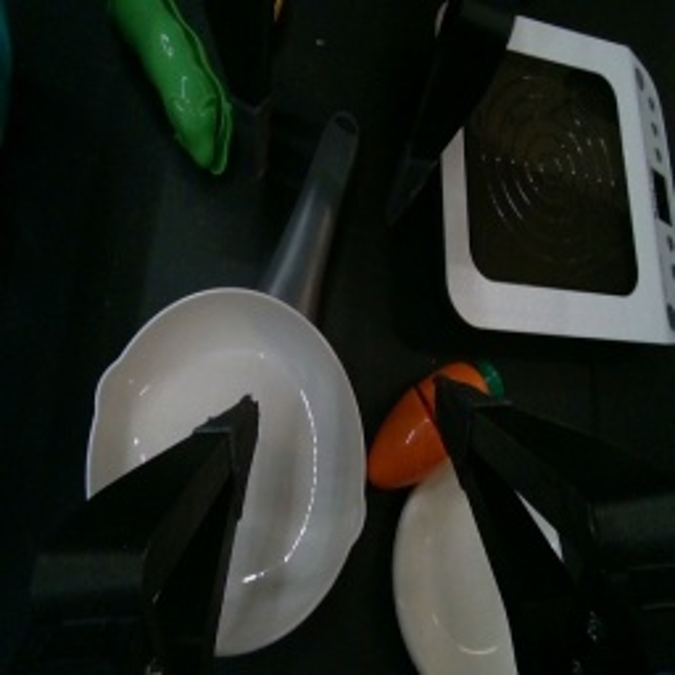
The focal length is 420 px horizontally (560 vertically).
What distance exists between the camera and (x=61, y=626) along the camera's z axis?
68mm

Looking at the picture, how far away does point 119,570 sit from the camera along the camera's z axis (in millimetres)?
69

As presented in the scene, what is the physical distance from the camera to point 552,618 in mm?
100

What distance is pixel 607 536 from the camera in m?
0.072

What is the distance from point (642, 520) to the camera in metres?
0.072

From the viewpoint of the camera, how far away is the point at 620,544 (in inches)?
2.82
